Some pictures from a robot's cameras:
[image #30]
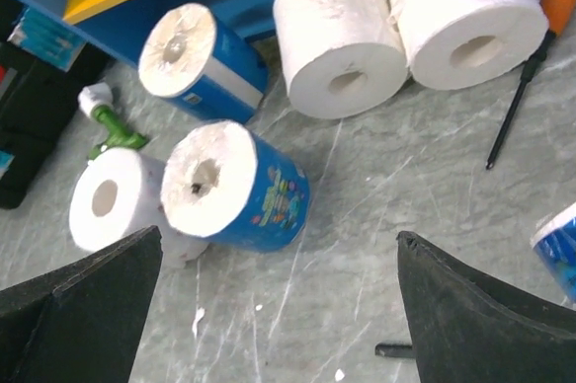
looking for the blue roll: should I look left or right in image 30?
left
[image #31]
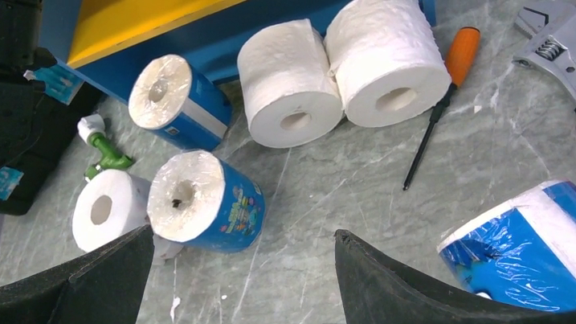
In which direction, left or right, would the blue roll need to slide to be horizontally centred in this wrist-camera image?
right
